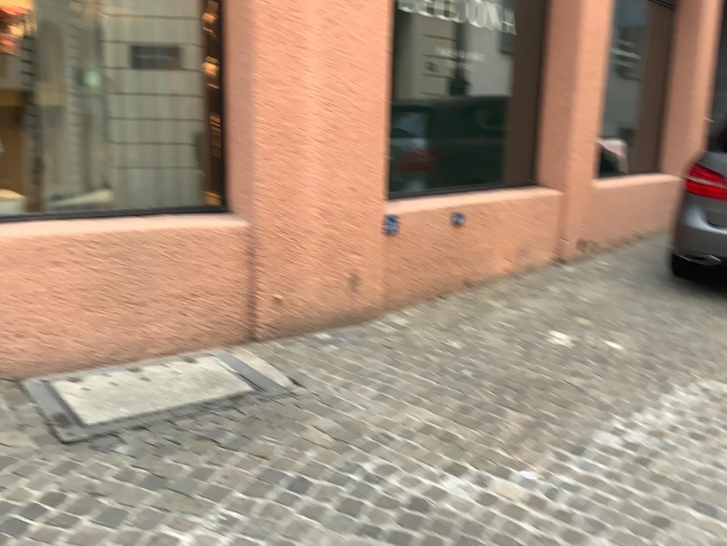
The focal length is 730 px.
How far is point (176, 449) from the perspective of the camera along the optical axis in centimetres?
270

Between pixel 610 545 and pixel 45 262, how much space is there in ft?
8.40

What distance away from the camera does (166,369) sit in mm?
3469

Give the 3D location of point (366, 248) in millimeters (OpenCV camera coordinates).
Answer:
(16, -140, 4242)

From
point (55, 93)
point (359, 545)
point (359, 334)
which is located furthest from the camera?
point (359, 334)

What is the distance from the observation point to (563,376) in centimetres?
380

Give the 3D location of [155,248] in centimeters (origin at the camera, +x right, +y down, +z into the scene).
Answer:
(-100, -12, 354)

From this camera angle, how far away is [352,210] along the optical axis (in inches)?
162

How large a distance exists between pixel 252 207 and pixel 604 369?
6.83 feet

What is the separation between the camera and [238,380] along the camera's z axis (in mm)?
3383

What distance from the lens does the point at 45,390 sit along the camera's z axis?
314cm

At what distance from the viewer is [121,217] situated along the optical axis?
3.81 m

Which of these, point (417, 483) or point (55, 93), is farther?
point (55, 93)

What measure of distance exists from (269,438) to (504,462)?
0.92m

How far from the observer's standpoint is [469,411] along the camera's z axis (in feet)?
10.8

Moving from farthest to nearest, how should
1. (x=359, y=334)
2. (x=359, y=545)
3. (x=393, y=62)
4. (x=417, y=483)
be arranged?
(x=393, y=62), (x=359, y=334), (x=417, y=483), (x=359, y=545)

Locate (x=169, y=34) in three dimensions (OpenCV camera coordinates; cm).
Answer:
(-102, -125, 385)

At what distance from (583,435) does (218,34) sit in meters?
2.75

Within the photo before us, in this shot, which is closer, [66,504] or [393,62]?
[66,504]

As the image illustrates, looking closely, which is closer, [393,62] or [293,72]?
[293,72]

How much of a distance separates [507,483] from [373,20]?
2500mm

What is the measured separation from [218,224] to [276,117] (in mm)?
623

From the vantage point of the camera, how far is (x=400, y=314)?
4.57 meters
